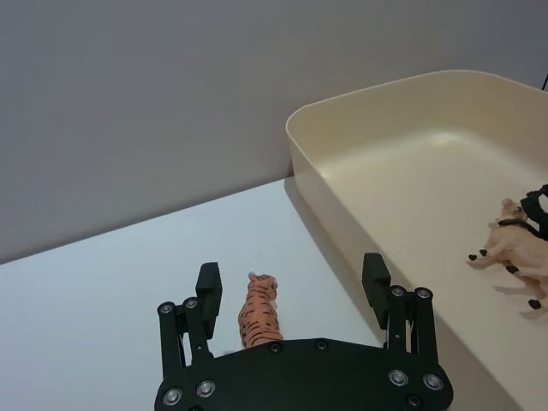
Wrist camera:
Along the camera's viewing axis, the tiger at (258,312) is 20 cm out.
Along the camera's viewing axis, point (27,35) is 24 cm out.
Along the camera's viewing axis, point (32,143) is 28 cm out.
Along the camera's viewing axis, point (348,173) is 38 cm out.
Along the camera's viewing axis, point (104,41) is 26 cm out.
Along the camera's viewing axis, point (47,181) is 30 cm out.
